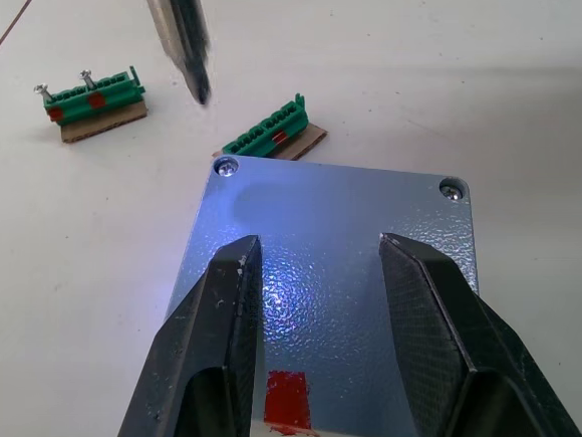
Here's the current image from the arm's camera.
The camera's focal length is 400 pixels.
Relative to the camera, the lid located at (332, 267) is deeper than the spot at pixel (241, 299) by 0.035 m.
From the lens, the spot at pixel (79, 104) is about 0.183 m away.
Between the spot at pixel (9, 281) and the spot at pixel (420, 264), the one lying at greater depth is the spot at pixel (9, 281).
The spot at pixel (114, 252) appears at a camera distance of 0.156 m.
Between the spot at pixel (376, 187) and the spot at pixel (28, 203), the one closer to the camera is the spot at pixel (376, 187).
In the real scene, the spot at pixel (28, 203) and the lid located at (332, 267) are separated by 0.144 m, point to point.
